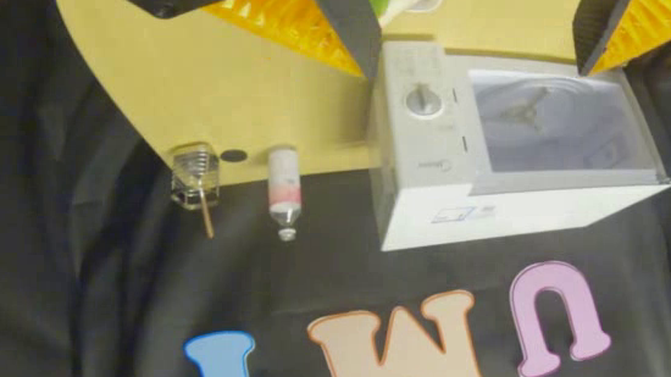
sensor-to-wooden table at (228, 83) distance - 55.1 cm
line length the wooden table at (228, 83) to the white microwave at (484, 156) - 38.0 cm
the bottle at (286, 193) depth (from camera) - 73.7 cm
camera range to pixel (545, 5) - 39.3 cm
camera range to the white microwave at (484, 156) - 43.5 cm
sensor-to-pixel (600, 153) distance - 55.6 cm
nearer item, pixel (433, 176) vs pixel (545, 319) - Pixel (433, 176)
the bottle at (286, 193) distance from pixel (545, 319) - 65.7 cm
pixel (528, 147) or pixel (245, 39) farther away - Pixel (528, 147)
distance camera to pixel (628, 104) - 46.2 cm
